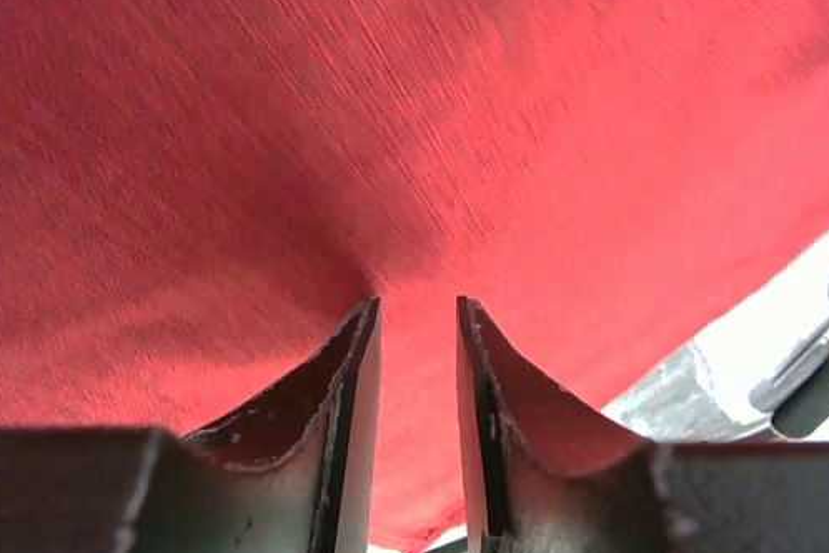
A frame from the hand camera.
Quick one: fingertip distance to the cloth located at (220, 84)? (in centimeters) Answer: 7.3
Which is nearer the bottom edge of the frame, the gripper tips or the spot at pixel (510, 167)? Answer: the gripper tips
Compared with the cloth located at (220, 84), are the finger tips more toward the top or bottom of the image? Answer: bottom
